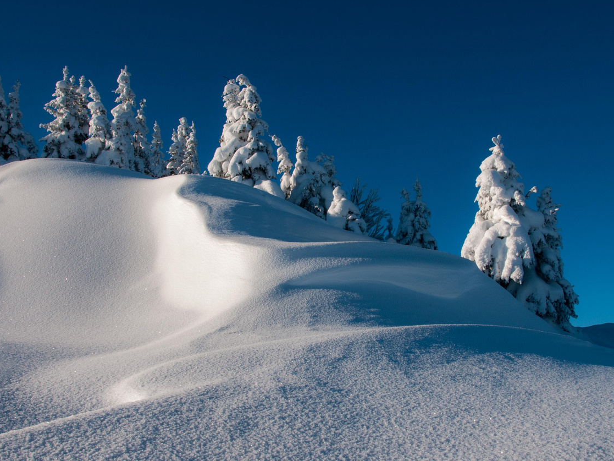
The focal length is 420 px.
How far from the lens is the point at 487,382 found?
379 cm

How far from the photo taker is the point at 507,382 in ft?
12.4

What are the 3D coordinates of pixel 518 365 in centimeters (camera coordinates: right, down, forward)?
(225, 143, 421)

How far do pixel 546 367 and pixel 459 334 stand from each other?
3.69 feet

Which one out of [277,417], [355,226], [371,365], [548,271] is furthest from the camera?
[355,226]

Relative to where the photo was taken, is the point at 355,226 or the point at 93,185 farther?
the point at 355,226

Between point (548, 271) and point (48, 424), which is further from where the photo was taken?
point (548, 271)

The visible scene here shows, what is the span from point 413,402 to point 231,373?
1781mm

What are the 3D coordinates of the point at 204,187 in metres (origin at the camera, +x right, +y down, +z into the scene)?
(-2.80, -1.19, 12.31)

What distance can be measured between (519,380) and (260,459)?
261cm

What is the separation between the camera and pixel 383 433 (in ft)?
9.55

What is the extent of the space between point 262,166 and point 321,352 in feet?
52.3

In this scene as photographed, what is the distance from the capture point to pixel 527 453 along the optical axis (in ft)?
8.25

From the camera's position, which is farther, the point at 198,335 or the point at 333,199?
the point at 333,199

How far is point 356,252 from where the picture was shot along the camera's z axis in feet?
29.5

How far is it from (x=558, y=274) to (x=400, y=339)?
14.8 m

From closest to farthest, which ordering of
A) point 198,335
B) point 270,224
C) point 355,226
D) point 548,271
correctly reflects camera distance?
point 198,335 < point 270,224 < point 548,271 < point 355,226

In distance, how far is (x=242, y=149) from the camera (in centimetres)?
1985

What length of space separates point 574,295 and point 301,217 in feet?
39.9

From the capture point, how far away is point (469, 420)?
10.0 ft

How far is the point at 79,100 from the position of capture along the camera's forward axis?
2869 centimetres

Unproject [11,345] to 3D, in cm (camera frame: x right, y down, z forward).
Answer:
(-429, 169, 672)

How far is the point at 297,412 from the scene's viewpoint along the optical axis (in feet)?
10.6
